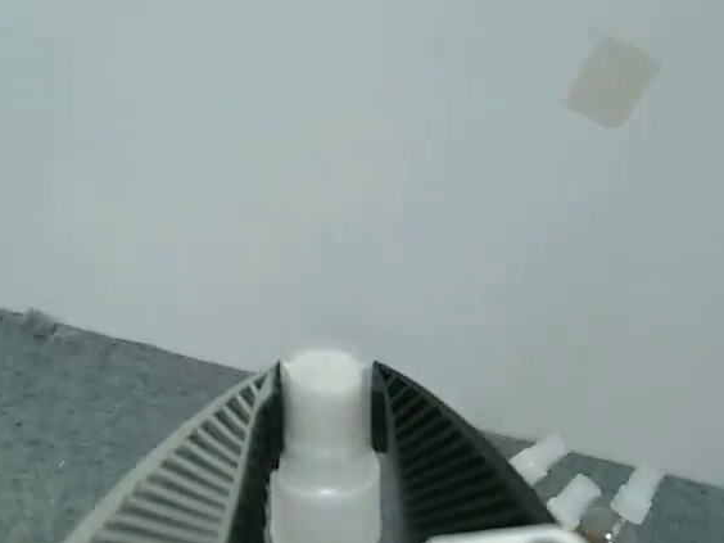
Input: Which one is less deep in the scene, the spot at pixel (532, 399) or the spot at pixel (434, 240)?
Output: spot at pixel (434, 240)
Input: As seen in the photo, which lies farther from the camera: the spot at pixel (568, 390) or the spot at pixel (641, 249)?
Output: spot at pixel (568, 390)
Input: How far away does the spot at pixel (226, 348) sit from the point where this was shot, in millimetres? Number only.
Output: 575
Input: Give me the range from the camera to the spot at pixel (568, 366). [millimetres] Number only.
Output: 573
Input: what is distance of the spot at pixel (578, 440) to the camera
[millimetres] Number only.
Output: 650
